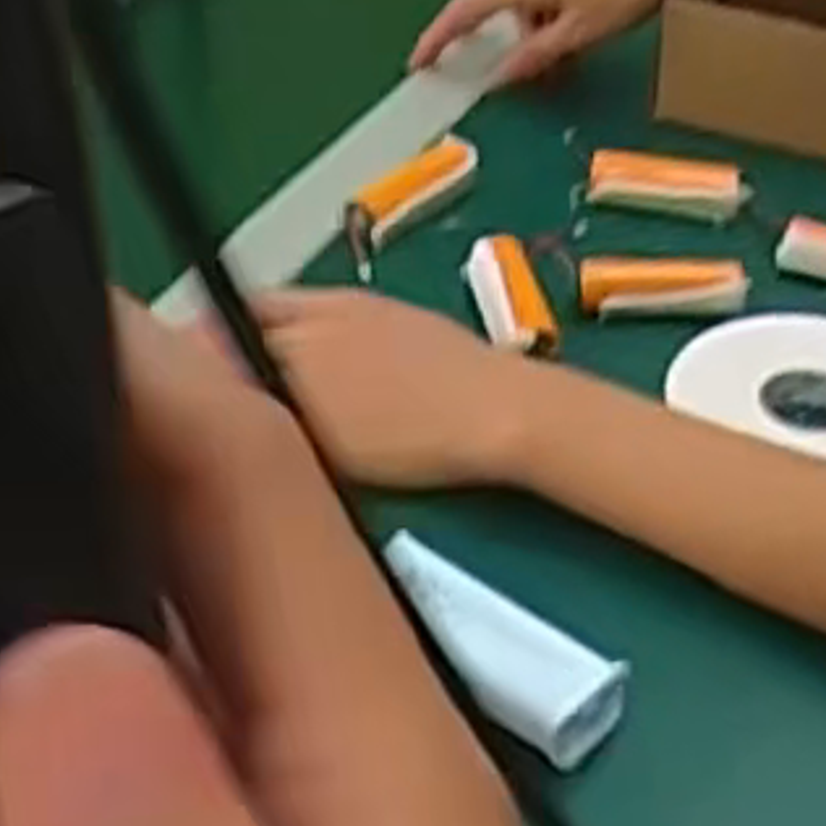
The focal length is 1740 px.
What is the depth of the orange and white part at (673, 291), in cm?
77.8
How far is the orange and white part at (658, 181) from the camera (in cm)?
84.9
